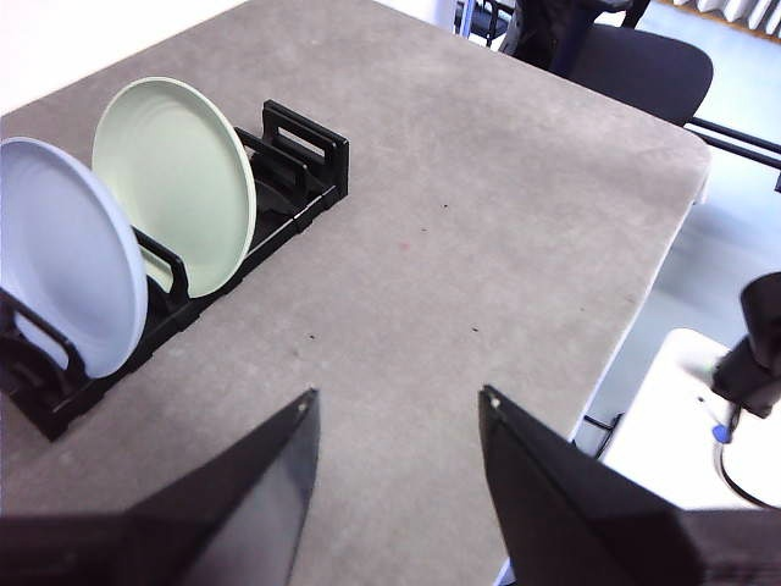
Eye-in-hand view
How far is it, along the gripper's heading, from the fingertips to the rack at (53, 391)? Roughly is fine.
About 11 inches, forward only.
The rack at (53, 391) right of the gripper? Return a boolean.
False
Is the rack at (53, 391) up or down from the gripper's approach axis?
Move the gripper down.
